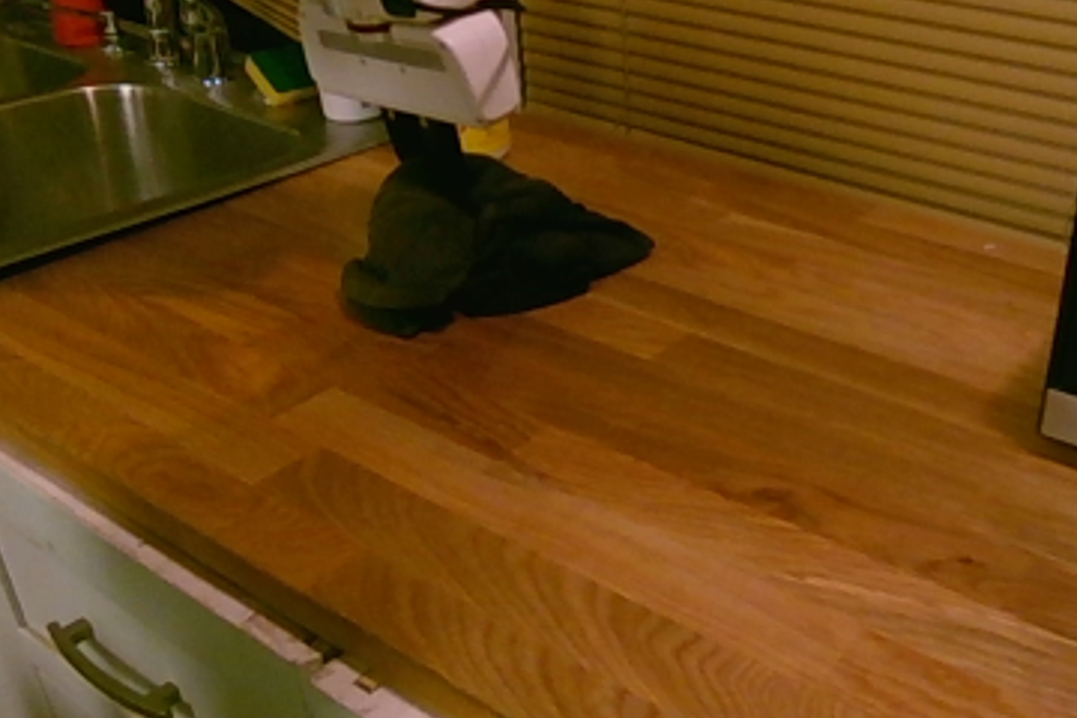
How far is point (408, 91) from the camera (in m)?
0.833
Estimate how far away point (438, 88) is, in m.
0.808
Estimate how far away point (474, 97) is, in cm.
78.5
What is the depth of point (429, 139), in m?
0.861
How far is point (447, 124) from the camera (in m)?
0.863
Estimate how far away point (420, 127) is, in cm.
86.0
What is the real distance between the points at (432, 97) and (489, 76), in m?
0.053
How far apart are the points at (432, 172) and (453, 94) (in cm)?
9.5
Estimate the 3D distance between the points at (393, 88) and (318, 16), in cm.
8.0
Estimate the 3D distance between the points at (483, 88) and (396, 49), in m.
0.081
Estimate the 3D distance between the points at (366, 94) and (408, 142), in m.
0.045
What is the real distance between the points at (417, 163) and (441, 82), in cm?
10.6
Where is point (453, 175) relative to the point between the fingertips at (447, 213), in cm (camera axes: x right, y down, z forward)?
1.1, -2.5, -3.0
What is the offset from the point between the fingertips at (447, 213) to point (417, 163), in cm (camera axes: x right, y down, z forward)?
-1.7, -3.4, -2.9
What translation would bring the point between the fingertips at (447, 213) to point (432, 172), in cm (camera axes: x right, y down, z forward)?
-0.3, -2.5, -4.0
